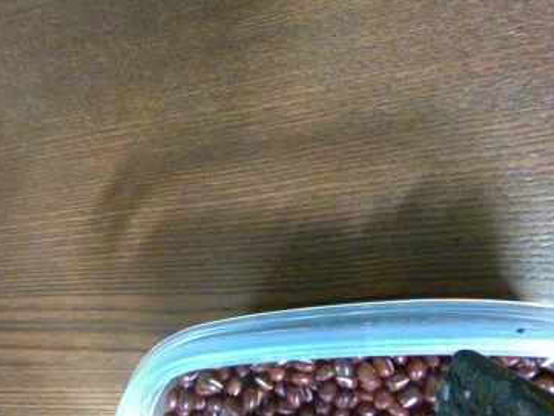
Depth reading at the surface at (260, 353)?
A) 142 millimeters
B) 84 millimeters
A)
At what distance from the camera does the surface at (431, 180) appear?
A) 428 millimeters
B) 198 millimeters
B)
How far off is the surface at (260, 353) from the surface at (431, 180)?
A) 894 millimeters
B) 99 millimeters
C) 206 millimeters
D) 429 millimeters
B)
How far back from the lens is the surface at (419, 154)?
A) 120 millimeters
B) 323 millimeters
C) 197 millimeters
C)
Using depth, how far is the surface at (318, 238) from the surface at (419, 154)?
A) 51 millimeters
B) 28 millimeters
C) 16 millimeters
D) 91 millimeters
A)
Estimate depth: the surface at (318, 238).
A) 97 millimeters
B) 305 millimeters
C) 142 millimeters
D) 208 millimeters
D)
